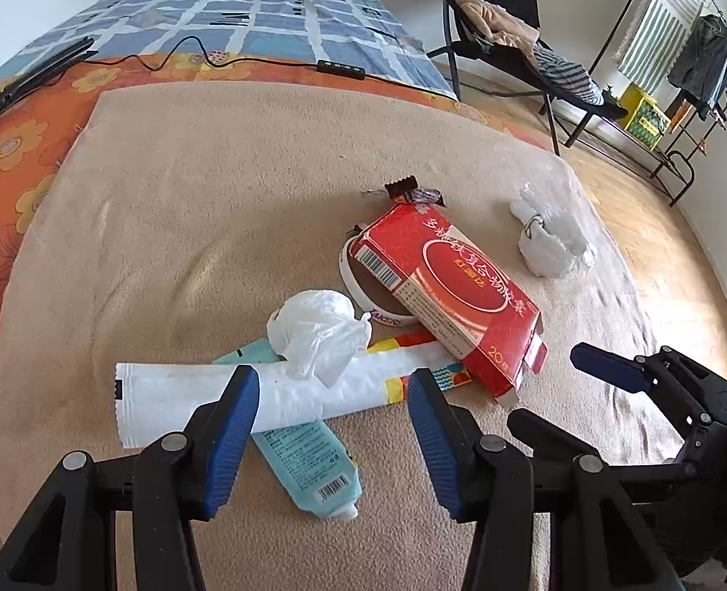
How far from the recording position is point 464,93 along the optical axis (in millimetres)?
1338

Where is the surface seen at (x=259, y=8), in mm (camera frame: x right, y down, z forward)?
(-232, -689, 605)

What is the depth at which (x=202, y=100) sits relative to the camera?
282 millimetres

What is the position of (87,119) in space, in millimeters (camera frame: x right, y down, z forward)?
(-284, -184, 246)

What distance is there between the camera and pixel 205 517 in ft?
0.193

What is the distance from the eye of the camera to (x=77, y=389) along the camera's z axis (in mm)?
139

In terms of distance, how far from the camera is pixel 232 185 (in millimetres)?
241

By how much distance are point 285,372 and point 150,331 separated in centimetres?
8.4

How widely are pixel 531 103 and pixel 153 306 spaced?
210.6 centimetres

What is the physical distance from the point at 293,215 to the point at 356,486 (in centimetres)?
18.2

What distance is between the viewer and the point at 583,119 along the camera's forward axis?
1303 millimetres

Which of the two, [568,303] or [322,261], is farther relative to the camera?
[568,303]

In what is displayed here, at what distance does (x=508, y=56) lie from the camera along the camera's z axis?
28.34 inches

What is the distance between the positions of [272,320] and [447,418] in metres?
0.109

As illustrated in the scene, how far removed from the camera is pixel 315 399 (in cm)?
16.3

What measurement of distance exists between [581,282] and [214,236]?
1.159ft

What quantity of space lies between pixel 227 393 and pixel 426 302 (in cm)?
13.5

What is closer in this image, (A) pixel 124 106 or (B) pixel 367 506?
(B) pixel 367 506

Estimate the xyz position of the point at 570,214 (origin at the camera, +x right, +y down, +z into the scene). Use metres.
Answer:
(0.198, -0.074, 0.286)

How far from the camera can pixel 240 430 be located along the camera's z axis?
0.308ft

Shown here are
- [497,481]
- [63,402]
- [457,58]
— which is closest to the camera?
[497,481]

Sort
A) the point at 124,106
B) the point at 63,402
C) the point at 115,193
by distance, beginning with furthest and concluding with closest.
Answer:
the point at 124,106, the point at 115,193, the point at 63,402
